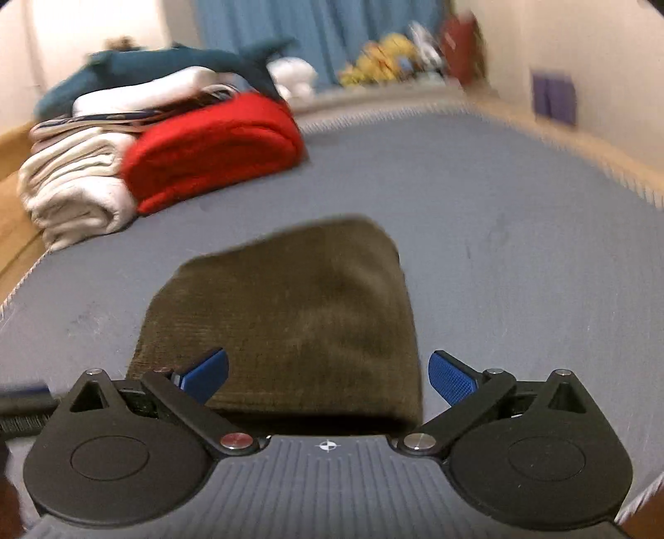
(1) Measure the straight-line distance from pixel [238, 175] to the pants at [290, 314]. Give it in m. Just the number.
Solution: 0.705
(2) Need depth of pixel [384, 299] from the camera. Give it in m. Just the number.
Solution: 0.322
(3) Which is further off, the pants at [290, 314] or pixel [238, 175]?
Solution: pixel [238, 175]
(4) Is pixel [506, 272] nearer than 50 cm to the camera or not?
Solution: yes
